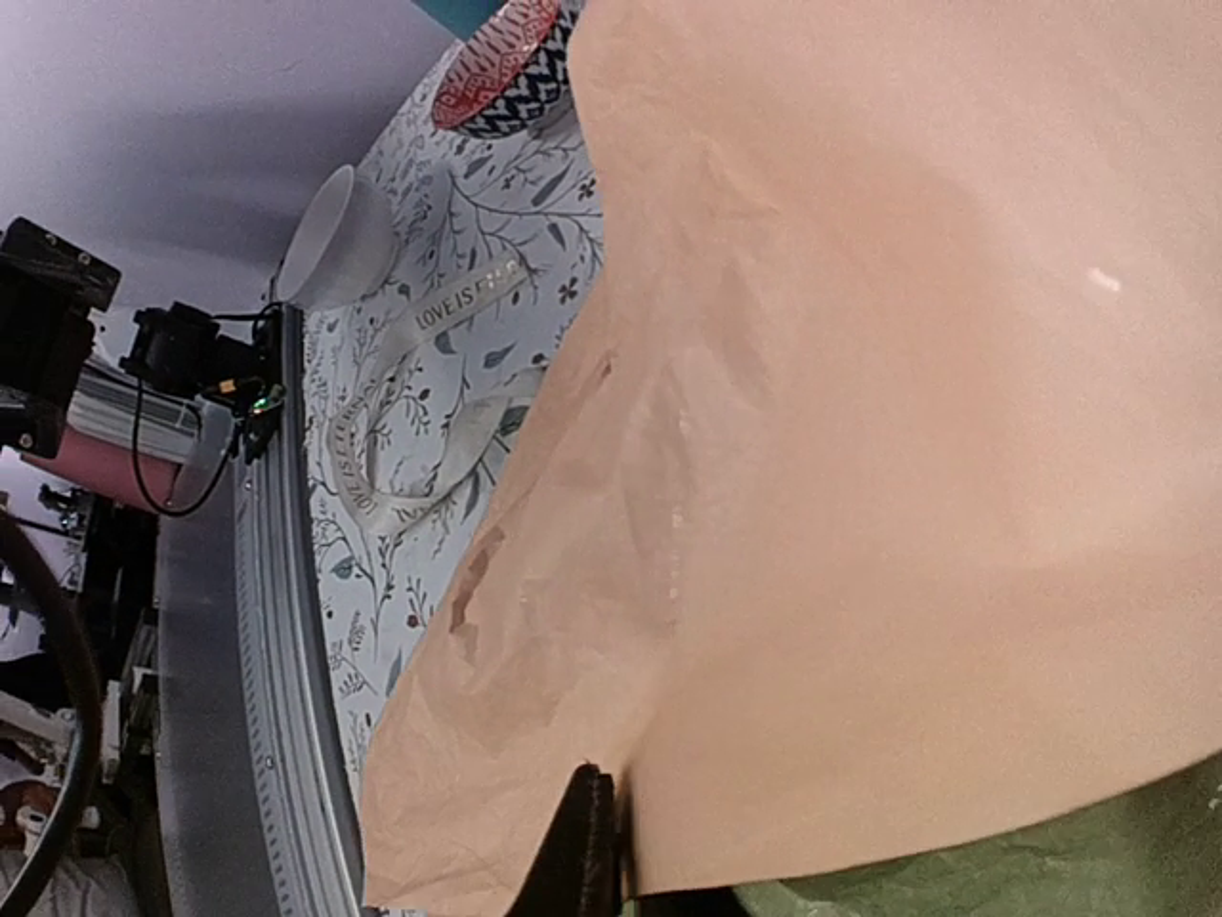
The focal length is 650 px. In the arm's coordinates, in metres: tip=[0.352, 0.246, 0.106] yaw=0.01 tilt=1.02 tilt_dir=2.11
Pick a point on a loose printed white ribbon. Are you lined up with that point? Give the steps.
Loose printed white ribbon: pixel (468, 297)
Going straight down, the gripper lands at: (851, 737)
Gap right in the image ≈ -0.187 m
Gap up in the image ≈ 0.237 m
Image right, in the arm's axes = (cos(yaw), sin(yaw)) = (cos(0.01), sin(0.01)) = (1.000, 0.010)
Image up, in the arm's axes = (-sin(yaw), cos(yaw)) = (-0.010, 1.000)
Move = gap right × image right + gap up × image up = -0.187 × (1.000, 0.010) + 0.237 × (-0.010, 1.000) = (-0.189, 0.235) m
Target = tip + move = (0.352, 0.246) + (-0.189, 0.235) = (0.163, 0.481) m
Length of the move = √((-0.189)² + 0.235²) = 0.302 m
Lined up (within 0.02 m)? 0.302 ≥ 0.02, so no
